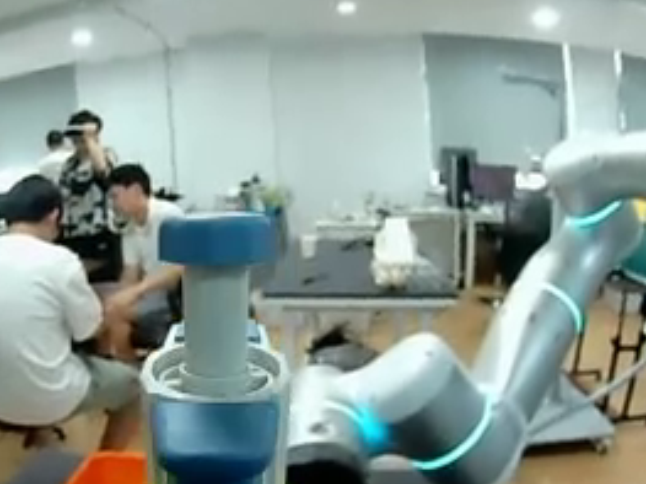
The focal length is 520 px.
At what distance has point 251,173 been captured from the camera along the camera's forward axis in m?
5.044

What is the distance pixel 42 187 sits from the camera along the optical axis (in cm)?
148.7

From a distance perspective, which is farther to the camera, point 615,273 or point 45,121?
point 45,121

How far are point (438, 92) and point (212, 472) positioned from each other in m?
5.455

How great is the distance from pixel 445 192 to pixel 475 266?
782 mm

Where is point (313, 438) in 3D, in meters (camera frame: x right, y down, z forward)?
(-0.004, 0.163, 0.414)

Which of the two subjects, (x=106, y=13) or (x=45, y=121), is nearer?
(x=106, y=13)

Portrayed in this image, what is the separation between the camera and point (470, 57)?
5.097m

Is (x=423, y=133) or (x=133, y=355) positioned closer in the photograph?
(x=133, y=355)

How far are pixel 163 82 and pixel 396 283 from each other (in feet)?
13.424

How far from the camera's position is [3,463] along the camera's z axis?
1.855 meters

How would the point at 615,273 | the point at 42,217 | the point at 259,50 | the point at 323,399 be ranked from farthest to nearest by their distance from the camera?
the point at 259,50, the point at 615,273, the point at 42,217, the point at 323,399

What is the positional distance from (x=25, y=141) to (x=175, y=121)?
1.800m

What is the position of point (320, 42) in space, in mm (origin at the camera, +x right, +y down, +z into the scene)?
(43, -1975, 4944)

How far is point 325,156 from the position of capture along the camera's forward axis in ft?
16.782

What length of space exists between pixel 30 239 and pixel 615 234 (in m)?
1.472

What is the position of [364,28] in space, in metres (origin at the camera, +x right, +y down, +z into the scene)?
(0.482, -2.092, 4.838)

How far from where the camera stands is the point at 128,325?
91.51 inches

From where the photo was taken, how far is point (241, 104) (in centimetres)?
493.6

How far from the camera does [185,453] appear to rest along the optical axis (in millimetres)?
75

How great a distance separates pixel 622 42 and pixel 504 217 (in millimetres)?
2475

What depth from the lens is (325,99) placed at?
198.36 inches

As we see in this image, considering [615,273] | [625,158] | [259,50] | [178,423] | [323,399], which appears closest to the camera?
[178,423]
